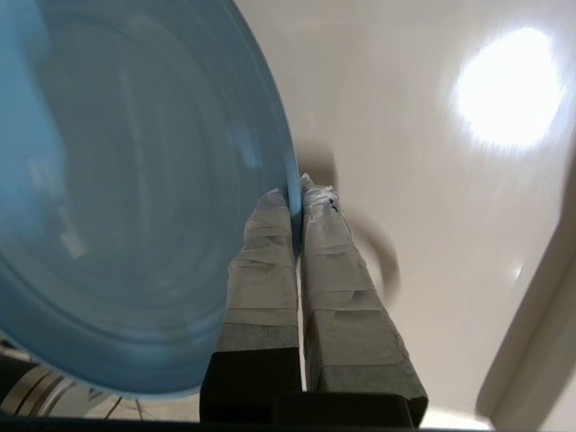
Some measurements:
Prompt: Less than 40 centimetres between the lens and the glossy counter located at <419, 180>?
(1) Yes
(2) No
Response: (1)

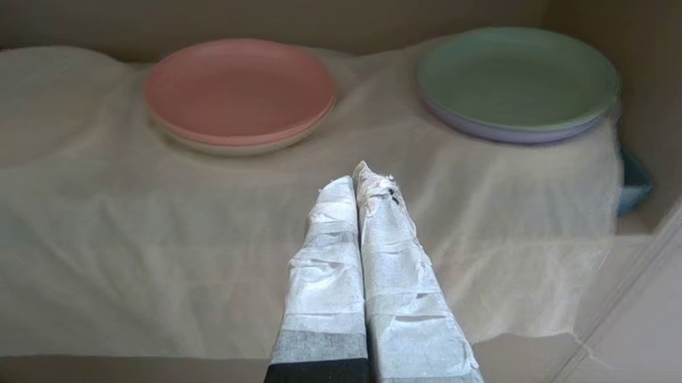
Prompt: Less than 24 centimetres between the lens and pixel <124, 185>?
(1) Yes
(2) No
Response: (2)

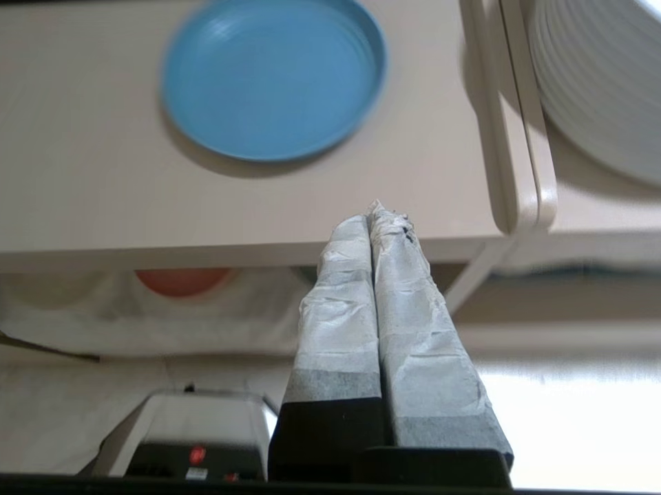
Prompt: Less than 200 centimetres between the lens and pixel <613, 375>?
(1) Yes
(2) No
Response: (1)

